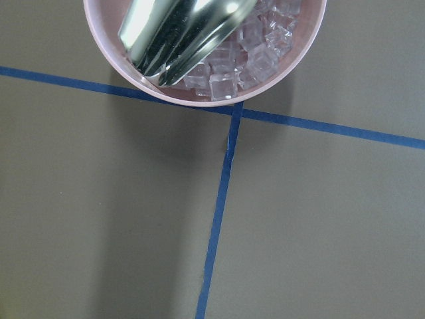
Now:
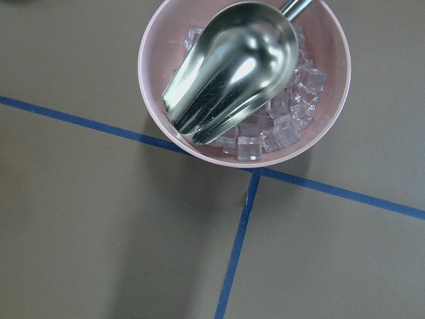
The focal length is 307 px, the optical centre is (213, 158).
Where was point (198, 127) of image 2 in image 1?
[164, 67]
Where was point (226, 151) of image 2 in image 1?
[199, 94]
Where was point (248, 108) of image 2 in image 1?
[216, 39]
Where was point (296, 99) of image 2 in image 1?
[271, 26]
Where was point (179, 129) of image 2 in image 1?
[144, 72]
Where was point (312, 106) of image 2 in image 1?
[289, 32]
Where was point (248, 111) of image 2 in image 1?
[215, 43]
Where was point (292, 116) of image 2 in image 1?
[267, 45]
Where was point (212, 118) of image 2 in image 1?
[178, 56]
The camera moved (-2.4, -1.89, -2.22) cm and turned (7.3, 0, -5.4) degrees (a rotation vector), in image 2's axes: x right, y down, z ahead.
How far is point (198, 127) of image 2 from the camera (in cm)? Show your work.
Same point in image 1: (164, 67)
Lens distortion: small
With the camera's turn undone = (164, 67) rotated by (-7.3, 0, 5.4) degrees = (172, 104)
Parallax in x = 172 − 198 = -26 px
Pixels from centre = 172 − 213 = -41 px
Depth = (focal length × move right − pixels from centre × move ahead) / parallax = (307 × (-2.4) − (-41) × (-2.22)) / (-26) = (-736.8 − 91.02) / (-26) = -827.82 / (-26) = 31.8 cm
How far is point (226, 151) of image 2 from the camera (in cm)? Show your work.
Same point in image 1: (199, 94)
Lens distortion: small
With the camera's turn undone = (199, 94) rotated by (-7.3, 0, 5.4) degrees = (203, 133)
Parallax in x = 203 − 226 = -23 px
Pixels from centre = 203 − 213 = -10 px
Depth = (focal length × move right − pixels from centre × move ahead) / parallax = (307 × (-2.4) − (-10) × (-2.22)) / (-23) = (-736.8 − 22.2) / (-23) = -759 / (-23) = 33.0 cm
